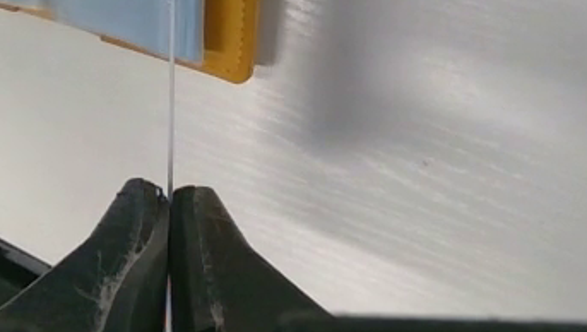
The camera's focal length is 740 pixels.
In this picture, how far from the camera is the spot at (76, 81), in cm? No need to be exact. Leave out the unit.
26
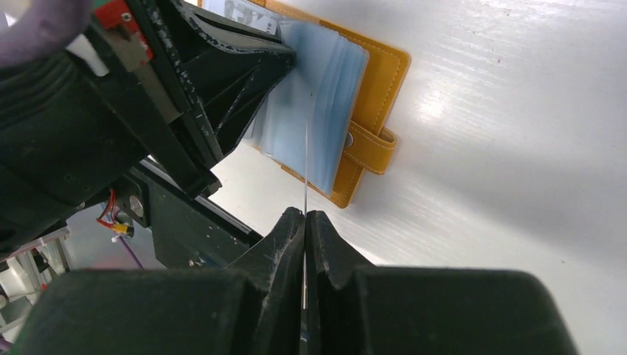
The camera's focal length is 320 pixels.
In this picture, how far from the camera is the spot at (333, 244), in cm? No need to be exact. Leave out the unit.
10
